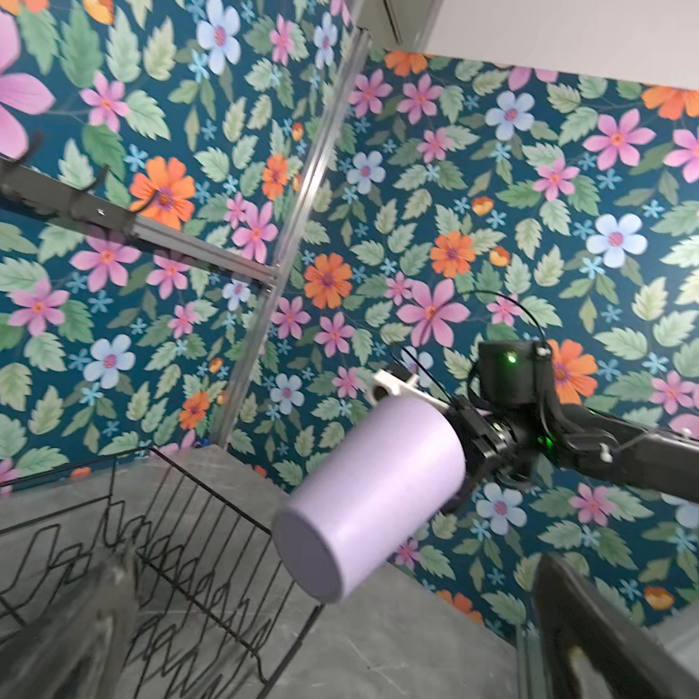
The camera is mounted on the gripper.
The straight-line distance between the gripper tips and the lilac tumbler is 16.9 cm.
